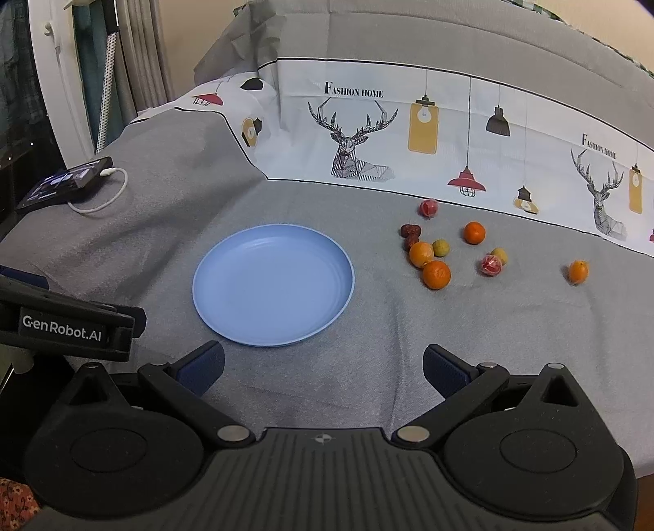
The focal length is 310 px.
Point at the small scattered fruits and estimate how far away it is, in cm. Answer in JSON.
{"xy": [437, 274], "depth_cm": 37.5}
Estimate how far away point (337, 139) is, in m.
0.61
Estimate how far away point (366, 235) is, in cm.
46.3
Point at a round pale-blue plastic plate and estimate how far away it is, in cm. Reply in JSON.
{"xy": [273, 286], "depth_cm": 38.3}
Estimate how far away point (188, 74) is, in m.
0.83
